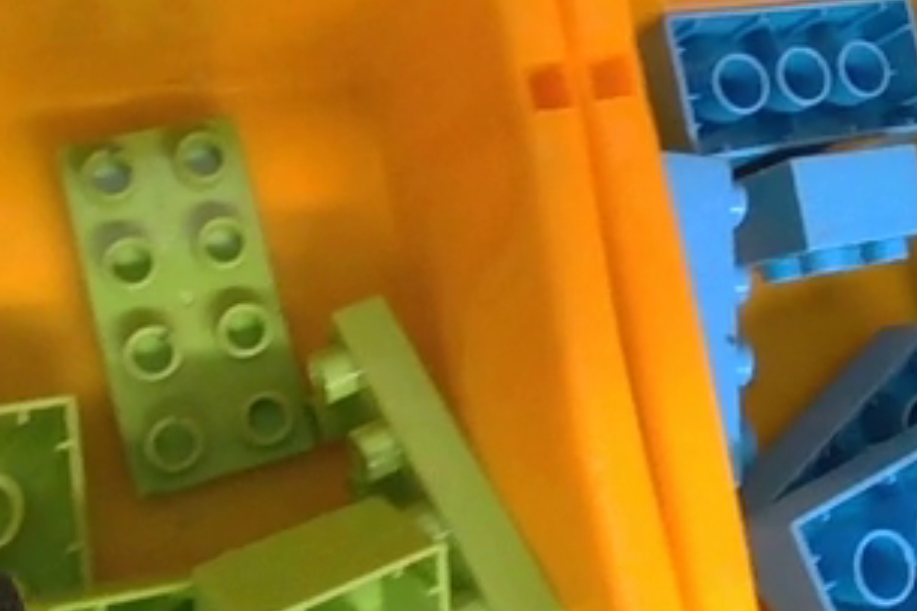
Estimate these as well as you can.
Q1. Suppose the picture is mirrored top-to-bottom. Is the lime green lego at x=208, y=380 then to the right or left of the blue lego at x=822, y=209?
A1. left

Q2. If the image were rotated by two quarter turns, would the blue studded plastic brick at x=882, y=555 sit on the left or right?
A2. left

Q3. Scanning the photo bottom row first and moving up, which gets encountered later, the blue studded plastic brick at x=882, y=555 or the blue lego at x=822, y=209?
A3. the blue lego

Q4. If this photo were mirrored horizontally, which would appear on the left, the blue studded plastic brick at x=882, y=555 or the lime green lego at x=208, y=380?
A4. the blue studded plastic brick

